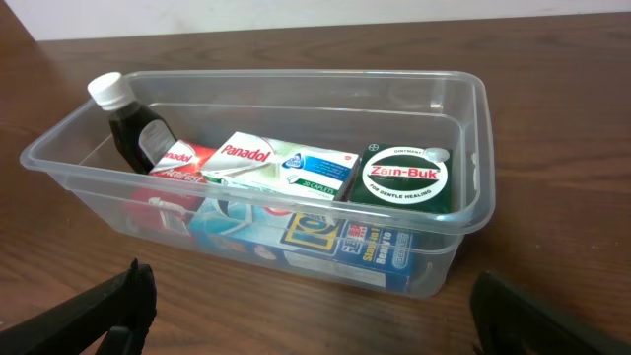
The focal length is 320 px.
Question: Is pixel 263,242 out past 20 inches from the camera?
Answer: no

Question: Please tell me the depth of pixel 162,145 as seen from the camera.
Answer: 12.2 inches

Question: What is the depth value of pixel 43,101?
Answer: 20.8 inches

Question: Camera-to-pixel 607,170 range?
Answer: 10.2 inches

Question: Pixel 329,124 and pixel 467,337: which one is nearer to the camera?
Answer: pixel 467,337

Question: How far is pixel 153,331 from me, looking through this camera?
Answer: 8.7 inches

